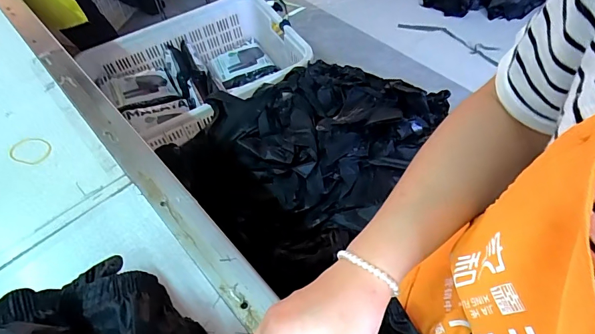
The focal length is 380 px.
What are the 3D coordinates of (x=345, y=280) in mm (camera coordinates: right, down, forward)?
(33, 79, 265)

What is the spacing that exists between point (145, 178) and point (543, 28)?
501mm

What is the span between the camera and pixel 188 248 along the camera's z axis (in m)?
0.491

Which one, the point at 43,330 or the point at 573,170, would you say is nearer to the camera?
the point at 573,170

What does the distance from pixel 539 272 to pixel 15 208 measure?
63.1 centimetres

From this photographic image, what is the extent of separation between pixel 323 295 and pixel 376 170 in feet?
2.541

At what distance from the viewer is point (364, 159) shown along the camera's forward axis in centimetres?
101.7

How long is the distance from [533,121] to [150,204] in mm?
459

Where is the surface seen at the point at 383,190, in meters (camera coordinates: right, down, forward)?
(0.218, 0.058, 0.972)

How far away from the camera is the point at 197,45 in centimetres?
163.3

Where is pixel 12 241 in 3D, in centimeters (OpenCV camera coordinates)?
(-38.5, 10.1, 51.8)

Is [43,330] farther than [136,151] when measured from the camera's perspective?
No

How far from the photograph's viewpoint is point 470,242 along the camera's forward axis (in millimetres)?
274

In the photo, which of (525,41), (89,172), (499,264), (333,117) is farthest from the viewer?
(333,117)

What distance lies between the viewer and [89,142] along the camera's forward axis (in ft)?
2.015

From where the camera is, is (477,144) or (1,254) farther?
(1,254)

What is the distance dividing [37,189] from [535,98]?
0.634 m

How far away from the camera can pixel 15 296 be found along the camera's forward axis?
317 mm

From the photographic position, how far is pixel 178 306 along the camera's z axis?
1.460 ft

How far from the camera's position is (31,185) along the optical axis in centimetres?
57.3

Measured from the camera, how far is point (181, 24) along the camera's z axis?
5.060 feet

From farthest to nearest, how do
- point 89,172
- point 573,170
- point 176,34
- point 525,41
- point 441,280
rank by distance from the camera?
point 176,34 → point 89,172 → point 441,280 → point 525,41 → point 573,170

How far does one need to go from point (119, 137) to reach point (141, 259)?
22.2 centimetres
